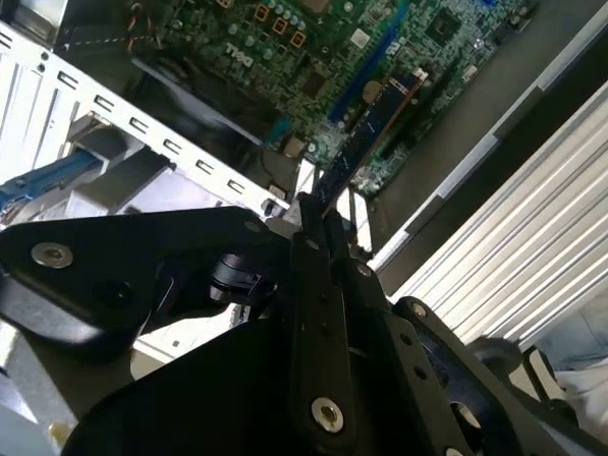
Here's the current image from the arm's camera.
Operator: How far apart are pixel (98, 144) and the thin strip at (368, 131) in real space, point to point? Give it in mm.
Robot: 337 mm.
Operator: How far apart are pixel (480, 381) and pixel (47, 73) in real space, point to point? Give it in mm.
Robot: 258 mm.
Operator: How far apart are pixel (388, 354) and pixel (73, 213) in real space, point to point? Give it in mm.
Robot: 284 mm.
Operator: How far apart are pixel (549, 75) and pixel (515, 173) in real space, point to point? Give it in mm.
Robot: 54 mm.
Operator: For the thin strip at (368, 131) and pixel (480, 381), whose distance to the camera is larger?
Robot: The thin strip at (368, 131).
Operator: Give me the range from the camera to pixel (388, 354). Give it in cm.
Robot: 8.4 cm.
